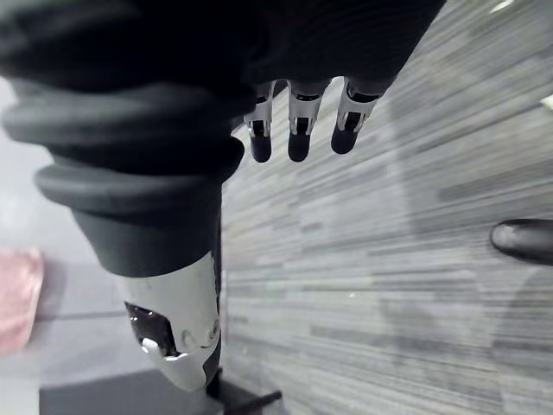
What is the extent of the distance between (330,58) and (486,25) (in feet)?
2.55

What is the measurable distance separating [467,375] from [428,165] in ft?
1.44

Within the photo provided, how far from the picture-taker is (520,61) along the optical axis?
0.51m

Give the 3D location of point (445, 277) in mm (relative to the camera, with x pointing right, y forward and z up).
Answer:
(370, 551, -128)

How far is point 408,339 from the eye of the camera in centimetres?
58.8

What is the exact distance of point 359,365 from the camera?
66.6cm

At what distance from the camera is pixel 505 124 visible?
513 mm

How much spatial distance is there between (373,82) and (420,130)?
2.173 feet

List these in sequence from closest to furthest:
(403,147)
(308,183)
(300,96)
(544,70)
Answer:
(300,96) → (544,70) → (403,147) → (308,183)

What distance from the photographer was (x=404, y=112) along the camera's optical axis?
26.53 inches

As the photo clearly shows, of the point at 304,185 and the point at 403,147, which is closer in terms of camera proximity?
the point at 403,147

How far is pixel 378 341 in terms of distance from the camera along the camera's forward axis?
638 mm

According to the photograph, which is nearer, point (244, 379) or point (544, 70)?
point (544, 70)

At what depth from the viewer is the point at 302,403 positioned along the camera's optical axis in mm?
780

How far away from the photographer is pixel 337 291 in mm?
748

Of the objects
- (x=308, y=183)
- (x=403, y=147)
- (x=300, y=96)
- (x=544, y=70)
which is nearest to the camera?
(x=300, y=96)

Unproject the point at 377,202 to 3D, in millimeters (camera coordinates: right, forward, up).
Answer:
(284, 694, 37)

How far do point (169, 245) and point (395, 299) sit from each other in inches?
26.60

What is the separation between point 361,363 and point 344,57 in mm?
756

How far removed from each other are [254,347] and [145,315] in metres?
1.04

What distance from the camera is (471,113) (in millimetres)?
561

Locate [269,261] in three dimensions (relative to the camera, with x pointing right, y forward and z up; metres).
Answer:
(-0.003, 1.006, -0.173)
